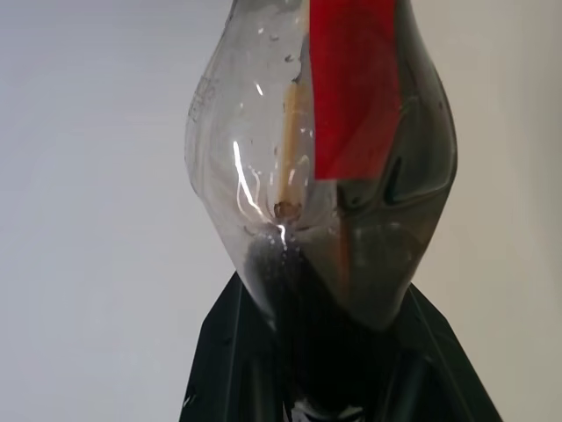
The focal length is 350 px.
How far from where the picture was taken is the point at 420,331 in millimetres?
68

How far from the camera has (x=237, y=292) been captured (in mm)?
73

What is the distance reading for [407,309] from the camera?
0.07m

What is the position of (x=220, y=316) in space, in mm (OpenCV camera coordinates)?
(-12, 21, 69)

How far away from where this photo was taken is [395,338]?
0.221 ft

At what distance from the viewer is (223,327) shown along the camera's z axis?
6.7 cm

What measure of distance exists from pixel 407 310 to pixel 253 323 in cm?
3.3

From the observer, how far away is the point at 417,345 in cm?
6.6

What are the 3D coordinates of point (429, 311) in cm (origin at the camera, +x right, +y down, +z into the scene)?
(3.1, 2.1, 7.3)

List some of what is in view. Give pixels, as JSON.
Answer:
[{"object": "plain red label band", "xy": [352, 88]}]

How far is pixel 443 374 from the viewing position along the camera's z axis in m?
0.06

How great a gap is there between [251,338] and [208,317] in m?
0.01

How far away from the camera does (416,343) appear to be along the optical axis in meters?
0.07
